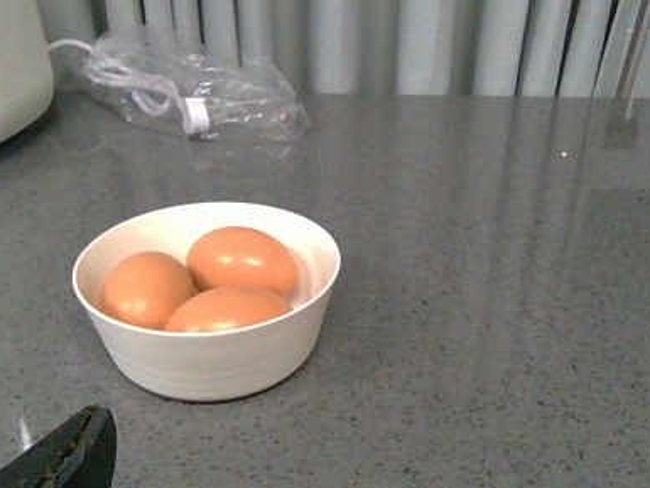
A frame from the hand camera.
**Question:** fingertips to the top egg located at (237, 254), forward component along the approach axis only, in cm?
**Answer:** 21.3 centimetres

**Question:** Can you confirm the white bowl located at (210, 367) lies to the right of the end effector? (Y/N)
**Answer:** N

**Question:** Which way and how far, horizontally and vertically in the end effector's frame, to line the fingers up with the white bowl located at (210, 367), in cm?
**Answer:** left: 5.3 centimetres / down: 9.6 centimetres

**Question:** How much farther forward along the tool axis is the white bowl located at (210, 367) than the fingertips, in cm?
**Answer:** 14.0 centimetres

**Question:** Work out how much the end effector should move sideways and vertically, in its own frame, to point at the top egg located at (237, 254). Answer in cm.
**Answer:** left: 5.0 centimetres / down: 8.4 centimetres

